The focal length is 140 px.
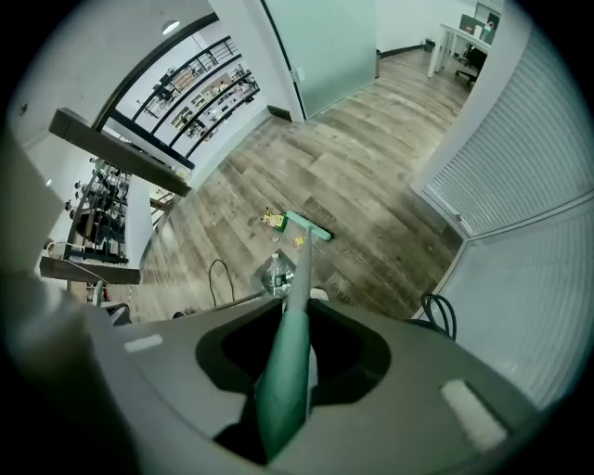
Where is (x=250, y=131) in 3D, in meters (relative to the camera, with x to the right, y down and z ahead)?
(-0.419, -0.901, 1.033)

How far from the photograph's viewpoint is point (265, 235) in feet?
2.602

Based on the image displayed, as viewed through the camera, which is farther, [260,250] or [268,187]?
[268,187]

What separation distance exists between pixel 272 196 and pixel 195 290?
0.901 metres

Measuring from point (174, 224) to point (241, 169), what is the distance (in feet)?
2.812

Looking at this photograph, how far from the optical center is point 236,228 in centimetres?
85.9

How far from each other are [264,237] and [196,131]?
1.067 m

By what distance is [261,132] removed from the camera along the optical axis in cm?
100.1

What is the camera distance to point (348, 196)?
0.713m

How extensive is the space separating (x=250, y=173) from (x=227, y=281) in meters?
0.748

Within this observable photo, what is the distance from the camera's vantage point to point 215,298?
2.642 feet

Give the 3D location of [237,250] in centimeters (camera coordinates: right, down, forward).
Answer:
(-37.8, 10.3, 82.6)

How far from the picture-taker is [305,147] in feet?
2.785

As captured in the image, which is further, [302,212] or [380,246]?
[302,212]

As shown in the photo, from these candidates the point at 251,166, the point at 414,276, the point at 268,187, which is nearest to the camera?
the point at 414,276

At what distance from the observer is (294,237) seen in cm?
74.6

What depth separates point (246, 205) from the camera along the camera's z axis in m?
0.874

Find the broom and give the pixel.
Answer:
(283, 380)
